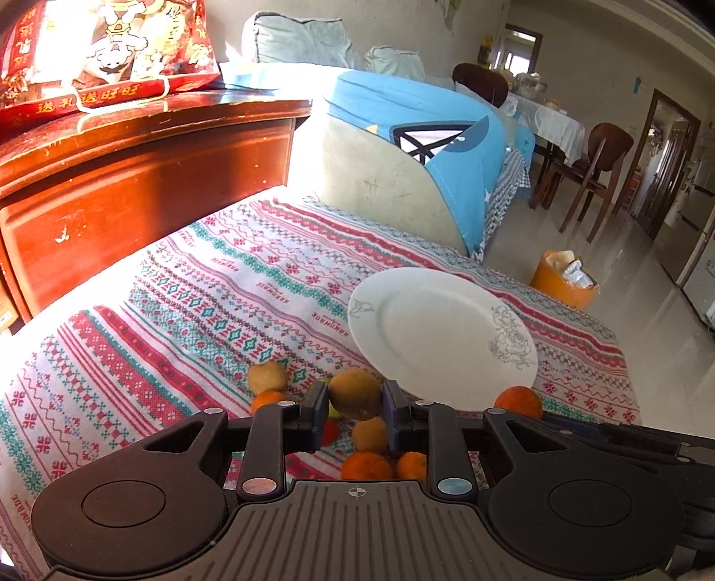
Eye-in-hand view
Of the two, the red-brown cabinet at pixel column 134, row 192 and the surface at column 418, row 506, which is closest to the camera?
surface at column 418, row 506
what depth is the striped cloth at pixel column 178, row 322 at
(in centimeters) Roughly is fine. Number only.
27
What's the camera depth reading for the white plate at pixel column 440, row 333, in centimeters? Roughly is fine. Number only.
33
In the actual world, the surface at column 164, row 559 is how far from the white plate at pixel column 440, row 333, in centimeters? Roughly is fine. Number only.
31
